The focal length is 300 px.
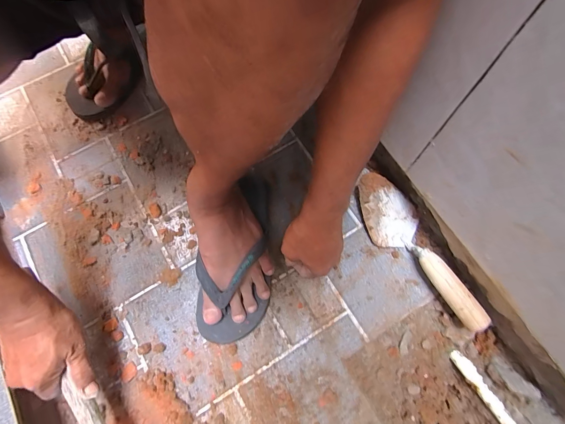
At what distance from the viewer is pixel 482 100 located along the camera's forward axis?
26.6cm

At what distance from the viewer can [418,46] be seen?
231 millimetres

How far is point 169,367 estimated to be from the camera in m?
0.454

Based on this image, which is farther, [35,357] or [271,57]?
[35,357]

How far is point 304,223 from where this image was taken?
382mm

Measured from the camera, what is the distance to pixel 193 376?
449 millimetres

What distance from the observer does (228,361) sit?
456 mm

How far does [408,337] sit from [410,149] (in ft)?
0.978

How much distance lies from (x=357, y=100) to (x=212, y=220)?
26.2 cm

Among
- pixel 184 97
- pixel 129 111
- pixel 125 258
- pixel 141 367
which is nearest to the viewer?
pixel 184 97

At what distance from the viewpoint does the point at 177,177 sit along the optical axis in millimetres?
544

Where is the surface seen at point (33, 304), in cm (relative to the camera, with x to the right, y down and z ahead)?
(-28.3, 10.5, 34.0)

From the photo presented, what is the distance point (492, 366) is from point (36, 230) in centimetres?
77.9

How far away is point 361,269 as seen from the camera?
492 millimetres

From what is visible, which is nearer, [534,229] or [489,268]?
[534,229]

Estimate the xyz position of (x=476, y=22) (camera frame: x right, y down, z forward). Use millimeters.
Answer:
(152, -148, 234)

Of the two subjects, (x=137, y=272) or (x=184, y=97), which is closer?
(x=184, y=97)

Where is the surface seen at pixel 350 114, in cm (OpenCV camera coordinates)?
(6.3, -9.0, 27.5)

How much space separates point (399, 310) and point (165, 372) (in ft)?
1.219

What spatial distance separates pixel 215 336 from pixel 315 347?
0.152 meters

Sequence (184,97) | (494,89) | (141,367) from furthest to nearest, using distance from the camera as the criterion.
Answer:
1. (141,367)
2. (494,89)
3. (184,97)

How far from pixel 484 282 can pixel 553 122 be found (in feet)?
0.853

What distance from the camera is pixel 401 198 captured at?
499 mm
